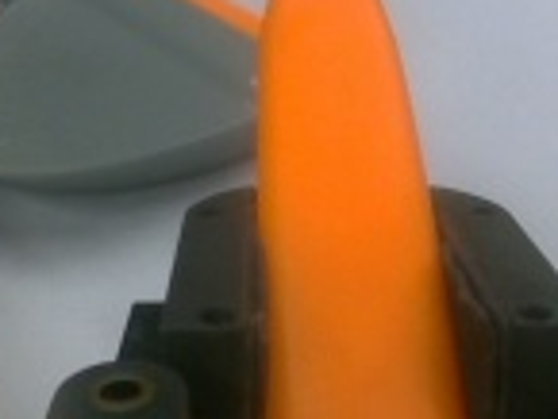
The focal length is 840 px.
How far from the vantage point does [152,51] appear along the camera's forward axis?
34.4cm

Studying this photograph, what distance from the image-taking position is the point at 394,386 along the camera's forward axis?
82 mm

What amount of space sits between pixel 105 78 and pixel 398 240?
26.7cm

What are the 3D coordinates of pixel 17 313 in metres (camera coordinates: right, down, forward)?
(-0.083, 0.033, 0.265)

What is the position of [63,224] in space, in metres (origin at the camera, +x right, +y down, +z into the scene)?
(-0.075, 0.005, 0.288)

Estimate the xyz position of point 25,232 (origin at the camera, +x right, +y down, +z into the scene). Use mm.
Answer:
(-88, 8, 287)

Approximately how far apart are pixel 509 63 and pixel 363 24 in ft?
0.791

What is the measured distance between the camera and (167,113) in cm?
31.9

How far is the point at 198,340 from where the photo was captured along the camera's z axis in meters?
0.076

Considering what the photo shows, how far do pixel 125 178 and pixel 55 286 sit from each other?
0.043 meters

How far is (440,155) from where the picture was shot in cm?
29.4

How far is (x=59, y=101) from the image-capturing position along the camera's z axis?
0.330 m

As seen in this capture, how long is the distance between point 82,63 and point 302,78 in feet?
0.881

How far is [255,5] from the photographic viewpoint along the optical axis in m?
0.364

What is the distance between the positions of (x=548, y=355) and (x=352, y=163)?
2.8 cm

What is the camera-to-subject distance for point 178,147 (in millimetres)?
275

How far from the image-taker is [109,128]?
0.317 meters

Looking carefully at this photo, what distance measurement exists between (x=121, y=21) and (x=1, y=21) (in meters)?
0.056
